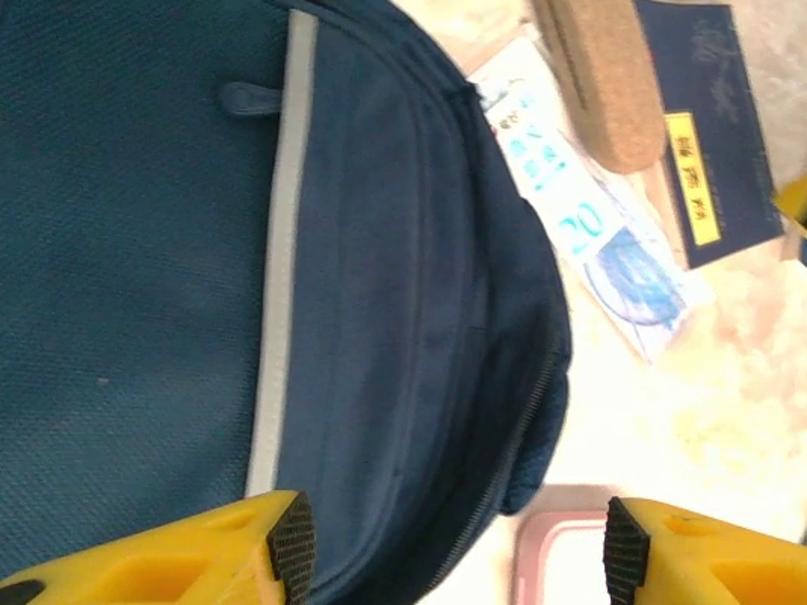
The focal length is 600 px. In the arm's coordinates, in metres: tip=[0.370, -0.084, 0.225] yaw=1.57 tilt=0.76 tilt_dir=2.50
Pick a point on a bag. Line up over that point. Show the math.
Bag: at (269, 265)
Spot straight below the gripper: (268, 444)
Offset right in the image ≈ -0.003 m
Offset up in the image ≈ 0.065 m
Image right, in the arm's axes = (cos(yaw), sin(yaw)) = (cos(1.57), sin(1.57)) = (0.001, 1.000)
Image up, in the arm's axes = (-sin(yaw), cos(yaw)) = (-1.000, 0.001)
Move = offset right × image right + offset up × image up = -0.003 × (0.001, 1.000) + 0.065 × (-1.000, 0.001) = (-0.065, -0.003) m
Goal = tip + move = (0.370, -0.084) + (-0.065, -0.003) = (0.305, -0.087) m
Distance to move = √((-0.065)² + (-0.003)²) = 0.065 m
Lined up before moving (within 0.02 m)? 0.065 ≥ 0.02, so no
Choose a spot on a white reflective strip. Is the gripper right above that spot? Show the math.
White reflective strip: at (303, 26)
Spot straight below the gripper: (268, 444)
Offset right in the image ≈ 0.004 m
Offset up in the image ≈ 0.160 m
Image right, in the arm's axes = (cos(yaw), sin(yaw)) = (cos(1.57), sin(1.57)) = (0.001, 1.000)
Image up, in the arm's axes = (-sin(yaw), cos(yaw)) = (-1.000, 0.001)
Move = offset right × image right + offset up × image up = 0.004 × (0.001, 1.000) + 0.160 × (-1.000, 0.001) = (-0.160, 0.004) m
Goal = tip + move = (0.370, -0.084) + (-0.160, 0.004) = (0.210, -0.080) m
Distance to move = √((-0.160)² + 0.004²) = 0.160 m
Lined up (within 0.02 m)? 0.160 ≥ 0.02, so no
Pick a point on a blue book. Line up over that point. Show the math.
Blue book: at (715, 159)
Spot straight below the gripper: (268, 444)
Offset right in the image ≈ 0.322 m
Offset up in the image ≈ 0.187 m
Image right, in the arm's axes = (cos(yaw), sin(yaw)) = (cos(1.57), sin(1.57)) = (0.001, 1.000)
Image up, in the arm's axes = (-sin(yaw), cos(yaw)) = (-1.000, 0.001)
Move = offset right × image right + offset up × image up = 0.322 × (0.001, 1.000) + 0.187 × (-1.000, 0.001) = (-0.187, 0.322) m
Goal = tip + move = (0.370, -0.084) + (-0.187, 0.322) = (0.183, 0.238) m
Distance to move = √((-0.187)² + 0.322²) = 0.372 m
Lined up before moving (within 0.02 m)? 0.372 ≥ 0.02, so no
